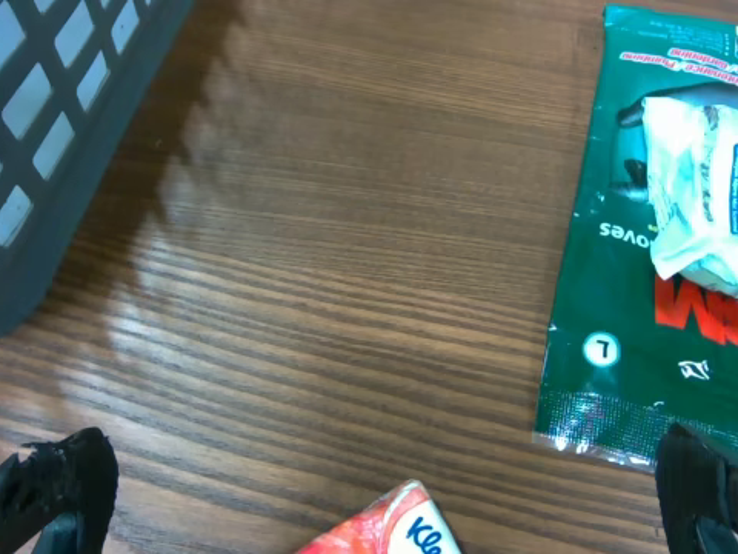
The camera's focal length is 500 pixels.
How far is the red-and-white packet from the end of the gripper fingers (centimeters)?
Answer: The gap is 8.7 centimetres.
